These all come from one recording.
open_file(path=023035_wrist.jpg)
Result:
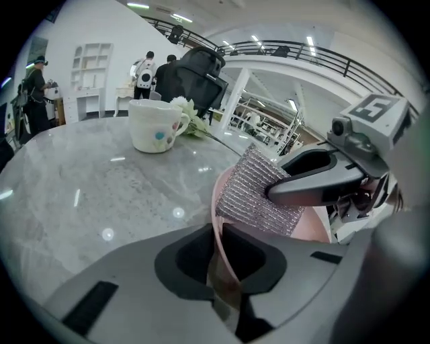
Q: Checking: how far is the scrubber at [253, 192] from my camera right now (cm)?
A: about 10.7 cm
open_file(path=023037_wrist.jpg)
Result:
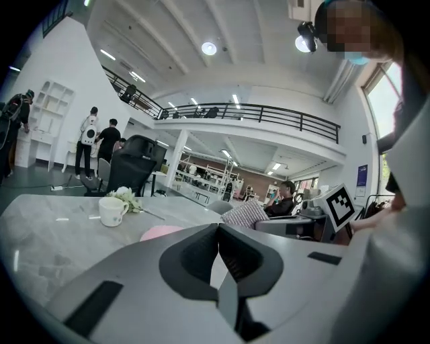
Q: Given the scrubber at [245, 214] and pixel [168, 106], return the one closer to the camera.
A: the scrubber at [245, 214]
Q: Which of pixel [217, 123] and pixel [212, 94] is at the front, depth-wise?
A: pixel [217, 123]
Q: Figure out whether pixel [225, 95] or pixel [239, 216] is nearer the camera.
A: pixel [239, 216]
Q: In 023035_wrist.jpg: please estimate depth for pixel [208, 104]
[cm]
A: about 75.3 cm
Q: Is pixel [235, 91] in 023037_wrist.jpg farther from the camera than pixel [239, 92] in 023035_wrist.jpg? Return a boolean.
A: true
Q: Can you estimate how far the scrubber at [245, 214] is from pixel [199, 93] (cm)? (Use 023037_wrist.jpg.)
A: about 523.2 cm
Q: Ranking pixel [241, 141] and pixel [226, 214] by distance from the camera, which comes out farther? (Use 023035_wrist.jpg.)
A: pixel [241, 141]
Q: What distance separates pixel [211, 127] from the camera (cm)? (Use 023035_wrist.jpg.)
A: about 48.6 cm
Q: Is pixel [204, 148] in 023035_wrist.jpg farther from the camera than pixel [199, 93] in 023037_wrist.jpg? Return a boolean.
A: false
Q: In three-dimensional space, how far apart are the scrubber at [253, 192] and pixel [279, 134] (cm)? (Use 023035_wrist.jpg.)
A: about 311.1 cm
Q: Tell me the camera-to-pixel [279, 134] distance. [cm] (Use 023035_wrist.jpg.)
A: about 245.7 cm
